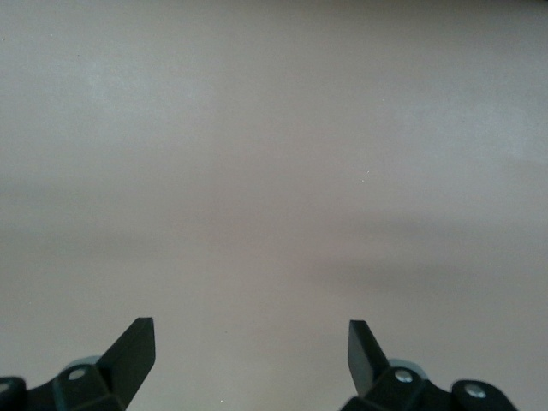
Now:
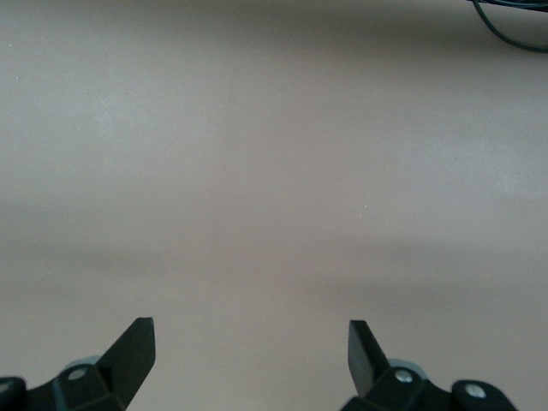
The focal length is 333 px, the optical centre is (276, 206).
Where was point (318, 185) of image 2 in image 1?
[319, 150]
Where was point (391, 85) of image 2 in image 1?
[397, 42]
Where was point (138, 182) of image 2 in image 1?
[134, 149]
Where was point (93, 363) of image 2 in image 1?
on the gripper
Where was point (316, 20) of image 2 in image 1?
out of view
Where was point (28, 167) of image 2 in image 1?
[21, 134]
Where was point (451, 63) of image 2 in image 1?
[462, 17]
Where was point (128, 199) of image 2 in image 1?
[125, 167]
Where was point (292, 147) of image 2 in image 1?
[292, 110]
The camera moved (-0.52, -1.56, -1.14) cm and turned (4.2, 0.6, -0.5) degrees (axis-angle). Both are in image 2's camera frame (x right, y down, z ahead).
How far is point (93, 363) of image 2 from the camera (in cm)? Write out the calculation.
Match in image 1: it moves with the camera, so can't triangulate
Estimated depth ≈ 11.2 cm
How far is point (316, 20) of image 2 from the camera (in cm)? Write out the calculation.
Match in image 1: out of view, so can't triangulate
Estimated depth ≈ 50.8 cm
